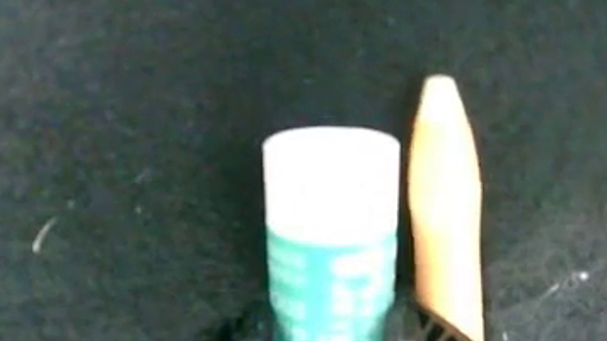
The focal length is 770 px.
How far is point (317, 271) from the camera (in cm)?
11.9
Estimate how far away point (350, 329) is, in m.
0.124
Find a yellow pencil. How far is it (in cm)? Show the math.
Position in the image: (445, 171)
Opposite edges: (410, 210), (480, 209)
Span in the image = √((480 - 410)² + (210 - 209)²) = 70 px
Real span ≈ 1.2 cm
Depth = focal length · real span / span in the image = 770 · 1.2 / 70 = 13.2 cm
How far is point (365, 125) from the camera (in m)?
0.133
